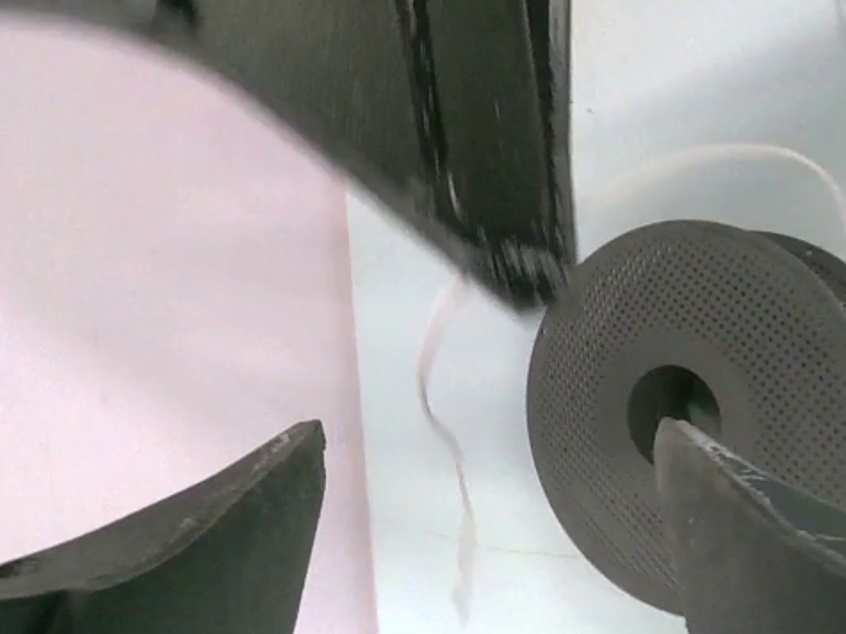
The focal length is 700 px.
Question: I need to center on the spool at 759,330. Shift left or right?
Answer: Looks like right.

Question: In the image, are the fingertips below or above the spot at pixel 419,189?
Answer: In the image, the fingertips are below the spot at pixel 419,189.

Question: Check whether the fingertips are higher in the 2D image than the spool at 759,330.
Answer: No.

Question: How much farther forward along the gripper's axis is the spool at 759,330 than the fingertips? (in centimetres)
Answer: Around 12.8 centimetres to go.

